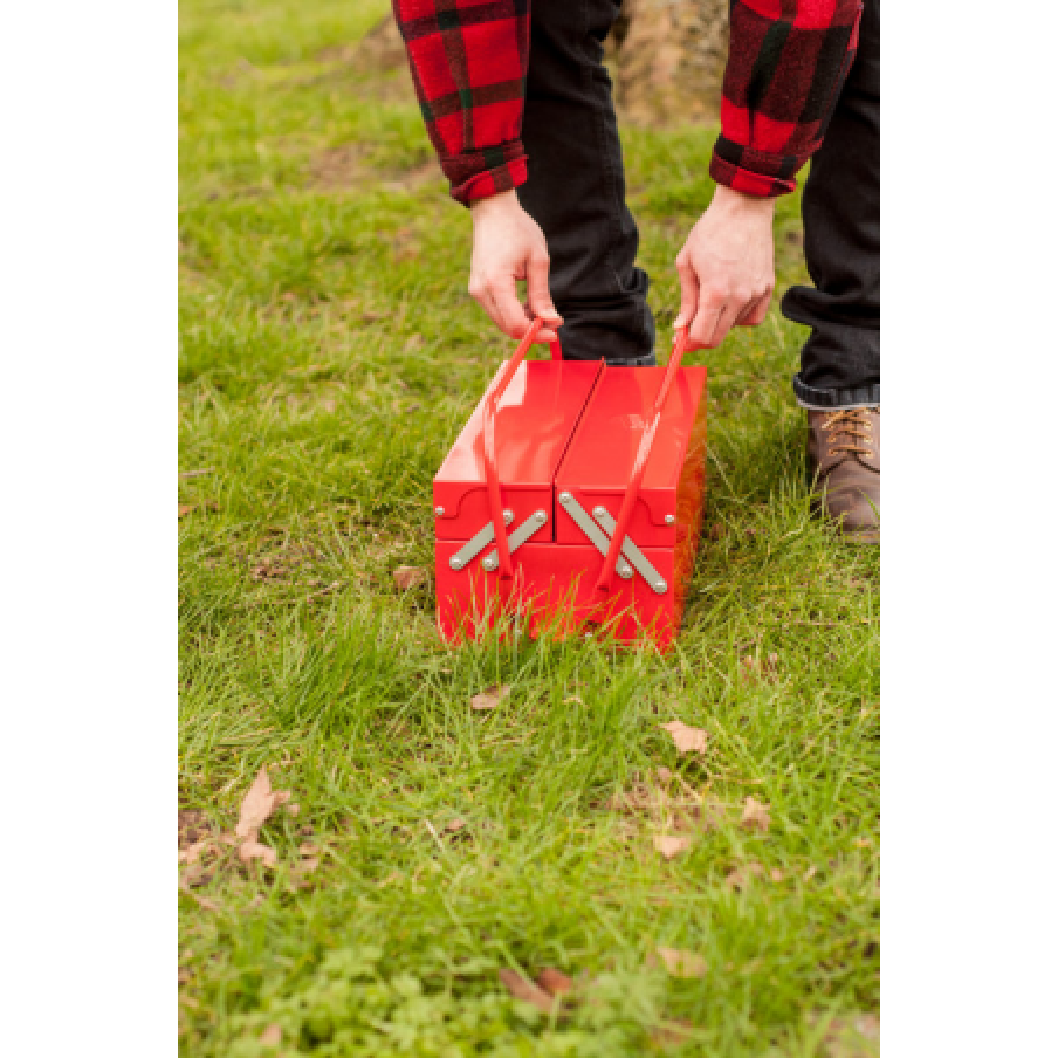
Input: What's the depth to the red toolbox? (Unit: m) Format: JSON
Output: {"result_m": 1.54}
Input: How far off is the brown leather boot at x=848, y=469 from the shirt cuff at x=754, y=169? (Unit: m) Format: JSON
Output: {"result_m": 0.38}
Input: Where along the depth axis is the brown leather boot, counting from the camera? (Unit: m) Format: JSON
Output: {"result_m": 1.79}
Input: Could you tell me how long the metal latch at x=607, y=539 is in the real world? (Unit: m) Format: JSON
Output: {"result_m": 0.12}
